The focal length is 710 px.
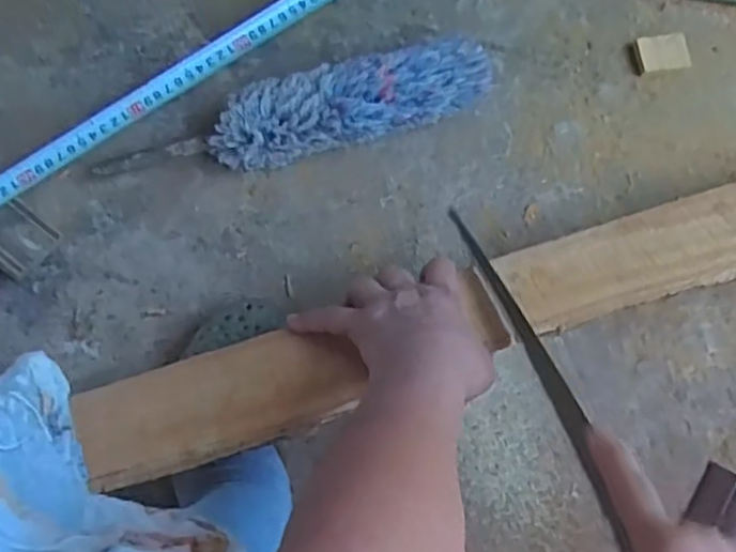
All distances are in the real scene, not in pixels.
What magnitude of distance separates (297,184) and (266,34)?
0.417 ft

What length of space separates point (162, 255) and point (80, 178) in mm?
97

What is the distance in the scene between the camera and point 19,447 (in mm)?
260

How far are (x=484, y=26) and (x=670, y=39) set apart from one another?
165mm

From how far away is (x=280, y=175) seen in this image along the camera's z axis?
23.49 inches

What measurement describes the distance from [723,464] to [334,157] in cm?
39.3

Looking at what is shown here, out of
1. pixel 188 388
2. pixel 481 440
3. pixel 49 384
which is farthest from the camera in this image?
pixel 481 440

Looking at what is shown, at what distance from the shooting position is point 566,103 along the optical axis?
62.1 cm

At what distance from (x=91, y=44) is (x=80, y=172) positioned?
12.8 centimetres

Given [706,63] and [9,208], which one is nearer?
[9,208]

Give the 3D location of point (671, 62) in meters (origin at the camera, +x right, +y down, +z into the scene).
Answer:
(0.268, -0.188, 0.625)

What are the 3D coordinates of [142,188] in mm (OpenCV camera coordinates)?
(-188, -73, 592)

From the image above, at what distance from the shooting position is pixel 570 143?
2.006ft

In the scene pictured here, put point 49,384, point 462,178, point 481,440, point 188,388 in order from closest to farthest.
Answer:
point 49,384, point 188,388, point 481,440, point 462,178

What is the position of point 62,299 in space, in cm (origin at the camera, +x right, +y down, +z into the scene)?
(-24.5, 1.8, 56.7)

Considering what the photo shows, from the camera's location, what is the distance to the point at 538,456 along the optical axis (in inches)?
21.26

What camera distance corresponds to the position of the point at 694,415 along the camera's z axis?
0.552 metres

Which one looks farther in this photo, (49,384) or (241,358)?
(241,358)

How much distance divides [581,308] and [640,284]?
48 millimetres

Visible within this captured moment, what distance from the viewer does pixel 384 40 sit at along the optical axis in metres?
0.633

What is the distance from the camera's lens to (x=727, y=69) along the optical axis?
0.633m

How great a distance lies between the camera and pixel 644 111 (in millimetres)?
618

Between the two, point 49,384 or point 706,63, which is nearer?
point 49,384
